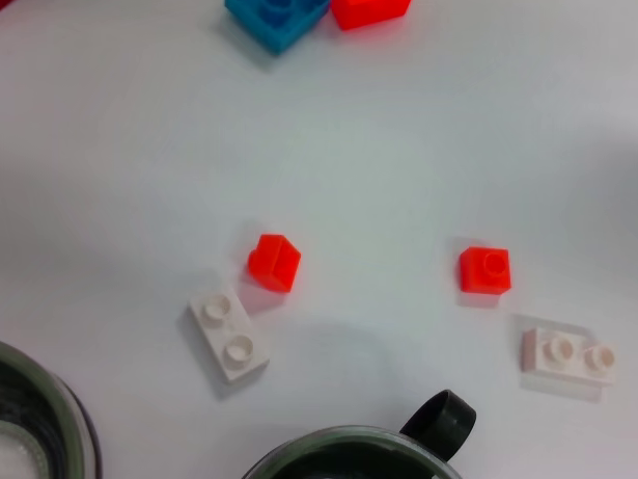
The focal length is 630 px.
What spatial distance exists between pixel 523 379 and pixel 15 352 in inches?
6.74

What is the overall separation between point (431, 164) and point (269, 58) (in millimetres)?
81

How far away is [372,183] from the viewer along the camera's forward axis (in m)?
0.25

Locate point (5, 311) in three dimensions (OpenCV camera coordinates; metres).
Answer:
(-0.104, 0.024, 0.212)

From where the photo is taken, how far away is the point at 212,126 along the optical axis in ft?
0.82

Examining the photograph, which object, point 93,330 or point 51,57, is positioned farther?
point 51,57

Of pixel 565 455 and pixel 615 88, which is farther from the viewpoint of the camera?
pixel 615 88

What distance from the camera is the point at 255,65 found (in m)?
0.26

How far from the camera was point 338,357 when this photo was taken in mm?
226

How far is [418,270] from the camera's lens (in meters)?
0.24

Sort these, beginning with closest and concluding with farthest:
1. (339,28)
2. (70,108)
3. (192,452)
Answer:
1. (192,452)
2. (70,108)
3. (339,28)

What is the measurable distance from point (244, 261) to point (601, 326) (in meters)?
0.14

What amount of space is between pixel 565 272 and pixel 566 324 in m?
0.02

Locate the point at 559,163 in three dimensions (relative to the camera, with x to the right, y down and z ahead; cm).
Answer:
(10.2, -3.2, 27.2)

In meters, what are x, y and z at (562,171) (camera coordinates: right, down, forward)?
(0.103, -0.029, 0.271)

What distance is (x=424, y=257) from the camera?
246mm

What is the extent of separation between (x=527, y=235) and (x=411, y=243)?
0.161 feet

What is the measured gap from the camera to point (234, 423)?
212 mm

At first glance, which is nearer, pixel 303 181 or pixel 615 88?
pixel 303 181

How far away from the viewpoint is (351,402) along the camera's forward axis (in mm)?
221

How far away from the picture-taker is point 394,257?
0.24 m

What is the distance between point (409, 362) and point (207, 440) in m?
0.08

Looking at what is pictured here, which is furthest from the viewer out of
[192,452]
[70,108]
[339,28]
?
[339,28]
